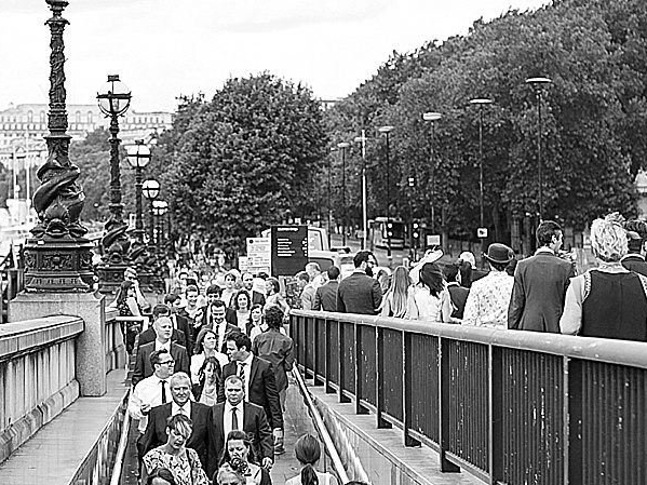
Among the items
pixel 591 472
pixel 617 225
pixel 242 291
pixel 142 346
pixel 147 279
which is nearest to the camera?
pixel 591 472

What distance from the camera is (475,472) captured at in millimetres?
10253

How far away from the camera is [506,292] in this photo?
14329 millimetres

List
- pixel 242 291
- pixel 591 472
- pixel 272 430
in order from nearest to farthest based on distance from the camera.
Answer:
pixel 591 472, pixel 272 430, pixel 242 291

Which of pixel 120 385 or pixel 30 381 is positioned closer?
pixel 30 381

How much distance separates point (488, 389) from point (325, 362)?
532 inches

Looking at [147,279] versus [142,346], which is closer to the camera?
[142,346]

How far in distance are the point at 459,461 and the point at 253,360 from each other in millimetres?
6152

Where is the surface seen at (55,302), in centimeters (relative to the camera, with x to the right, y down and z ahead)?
(-294, 67, 1899)

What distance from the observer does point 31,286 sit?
19425mm

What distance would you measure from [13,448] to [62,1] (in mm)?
7708

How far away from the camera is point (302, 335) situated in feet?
90.1

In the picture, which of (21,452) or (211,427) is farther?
(211,427)

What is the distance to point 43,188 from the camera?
63.1ft

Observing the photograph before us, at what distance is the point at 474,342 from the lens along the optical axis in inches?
412

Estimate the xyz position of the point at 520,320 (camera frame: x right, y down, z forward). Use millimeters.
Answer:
(1255, 498, 11355)

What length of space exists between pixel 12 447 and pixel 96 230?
49715mm

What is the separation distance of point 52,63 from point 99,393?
12.3ft

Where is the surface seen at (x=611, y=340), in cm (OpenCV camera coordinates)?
(113, 39, 700)

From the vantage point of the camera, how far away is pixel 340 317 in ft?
66.6

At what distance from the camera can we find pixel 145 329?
936 inches

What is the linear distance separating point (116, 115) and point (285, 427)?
15.1 m

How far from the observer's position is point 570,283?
33.5 feet
